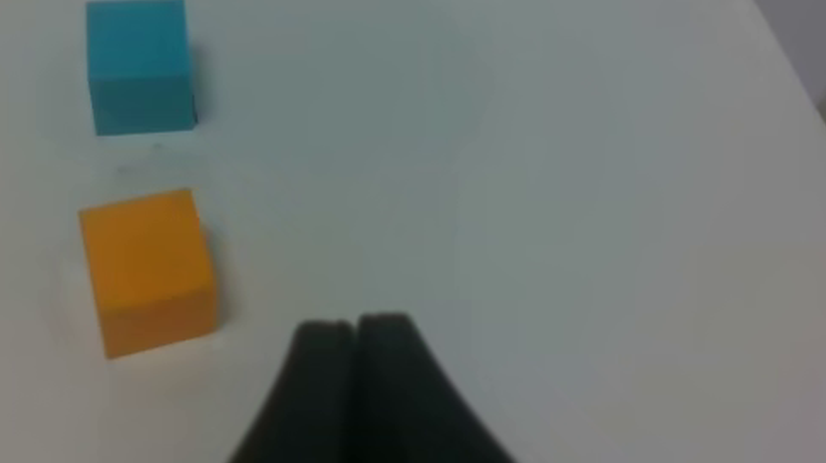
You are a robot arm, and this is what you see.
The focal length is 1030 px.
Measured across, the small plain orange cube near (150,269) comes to 4 centimetres.
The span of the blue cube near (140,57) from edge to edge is 4 centimetres.
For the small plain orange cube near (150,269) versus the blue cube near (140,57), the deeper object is the blue cube.
